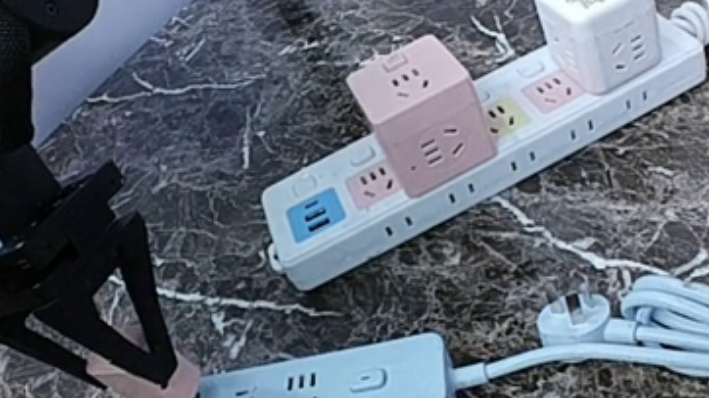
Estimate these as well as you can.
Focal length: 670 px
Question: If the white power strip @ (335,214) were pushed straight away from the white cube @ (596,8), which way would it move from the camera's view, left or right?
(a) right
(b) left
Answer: b

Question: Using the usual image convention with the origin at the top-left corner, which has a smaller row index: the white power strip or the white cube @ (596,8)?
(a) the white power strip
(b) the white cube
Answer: b

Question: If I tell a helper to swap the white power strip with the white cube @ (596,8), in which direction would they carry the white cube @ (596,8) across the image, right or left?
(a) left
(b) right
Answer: a

